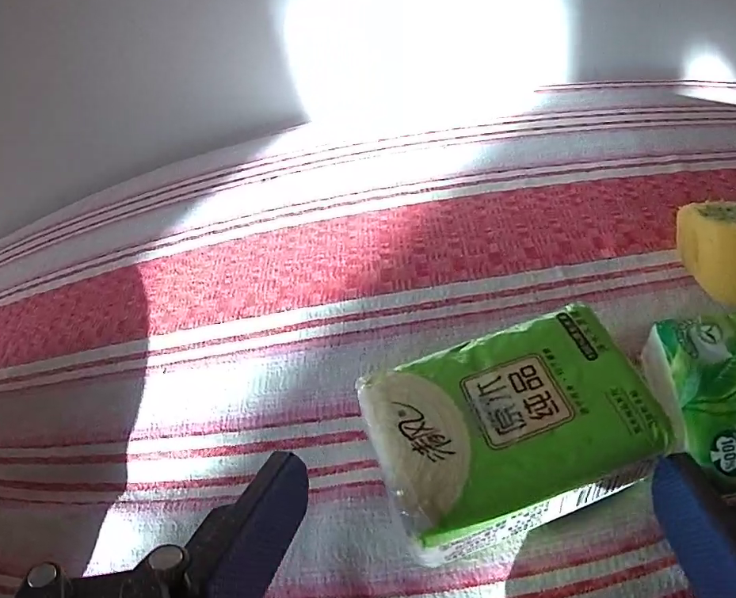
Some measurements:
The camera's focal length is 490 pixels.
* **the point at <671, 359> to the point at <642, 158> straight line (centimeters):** 15.0
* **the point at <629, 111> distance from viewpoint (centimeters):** 24.3
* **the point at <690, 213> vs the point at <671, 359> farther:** point at <690, 213>
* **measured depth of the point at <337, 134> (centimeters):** 27.7
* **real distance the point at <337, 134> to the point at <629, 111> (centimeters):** 17.4
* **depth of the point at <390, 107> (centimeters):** 29.0
